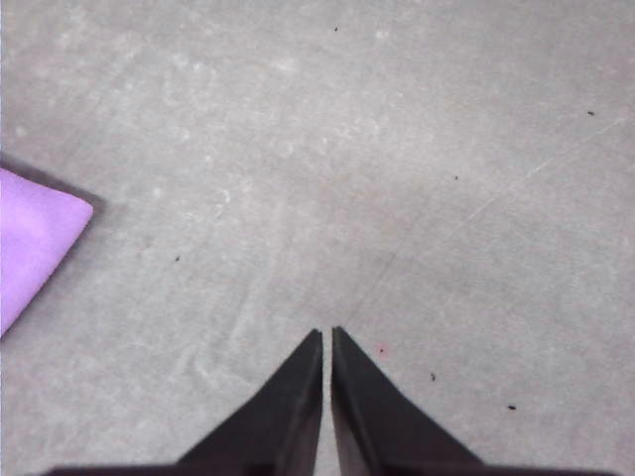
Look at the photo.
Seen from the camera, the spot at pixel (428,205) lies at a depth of 0.340 m.
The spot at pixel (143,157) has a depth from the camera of 0.350 m.
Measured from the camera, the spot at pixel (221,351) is 0.302 m away.
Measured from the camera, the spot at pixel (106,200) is 0.337 m away.
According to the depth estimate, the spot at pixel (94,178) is 0.343 m from the camera.
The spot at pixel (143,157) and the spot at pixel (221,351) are 0.163 m apart.
